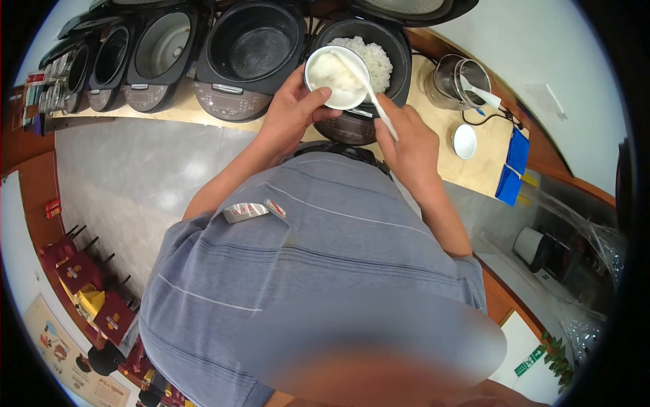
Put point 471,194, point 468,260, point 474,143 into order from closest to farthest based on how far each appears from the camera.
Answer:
1. point 468,260
2. point 474,143
3. point 471,194

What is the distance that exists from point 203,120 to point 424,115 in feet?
2.233

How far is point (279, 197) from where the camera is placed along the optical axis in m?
0.214

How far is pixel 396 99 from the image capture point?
39.7 cm

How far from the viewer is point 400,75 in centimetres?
38.9

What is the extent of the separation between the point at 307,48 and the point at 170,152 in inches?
55.47

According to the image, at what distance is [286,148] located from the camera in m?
0.326

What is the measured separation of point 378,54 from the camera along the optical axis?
0.413 m

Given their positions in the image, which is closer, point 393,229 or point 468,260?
point 393,229

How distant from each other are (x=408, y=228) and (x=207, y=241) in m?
0.229

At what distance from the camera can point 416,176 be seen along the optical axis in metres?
0.290

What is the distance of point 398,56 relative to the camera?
1.226 ft

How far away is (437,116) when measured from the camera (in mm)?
553

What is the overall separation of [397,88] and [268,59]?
32.7 centimetres

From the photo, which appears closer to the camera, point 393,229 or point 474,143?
point 393,229

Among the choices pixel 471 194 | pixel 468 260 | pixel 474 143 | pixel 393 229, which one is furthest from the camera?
pixel 471 194

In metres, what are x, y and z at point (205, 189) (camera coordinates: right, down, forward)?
(-0.193, -0.004, 0.332)

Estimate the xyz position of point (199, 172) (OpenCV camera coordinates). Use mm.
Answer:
(-854, -139, 1368)

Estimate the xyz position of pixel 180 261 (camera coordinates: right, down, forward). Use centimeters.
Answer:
(-14.5, 7.6, 18.2)

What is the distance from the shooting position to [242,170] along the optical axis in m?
0.309

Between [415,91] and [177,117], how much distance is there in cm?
74.8

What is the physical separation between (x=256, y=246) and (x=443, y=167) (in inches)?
25.80
